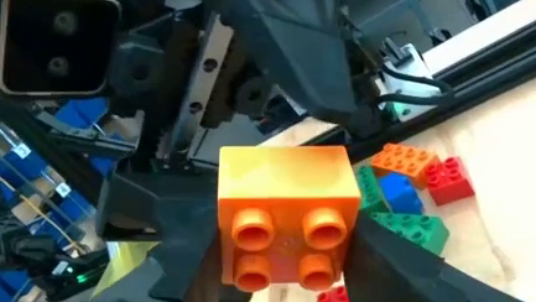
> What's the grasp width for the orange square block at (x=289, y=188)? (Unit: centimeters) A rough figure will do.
3 centimeters
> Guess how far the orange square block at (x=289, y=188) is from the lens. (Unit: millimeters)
90 millimeters
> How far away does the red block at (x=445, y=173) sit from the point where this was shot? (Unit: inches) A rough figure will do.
13 inches
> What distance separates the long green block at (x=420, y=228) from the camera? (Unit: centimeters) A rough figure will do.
31 centimeters
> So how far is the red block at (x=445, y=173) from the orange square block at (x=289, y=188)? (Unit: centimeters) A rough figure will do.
30 centimeters
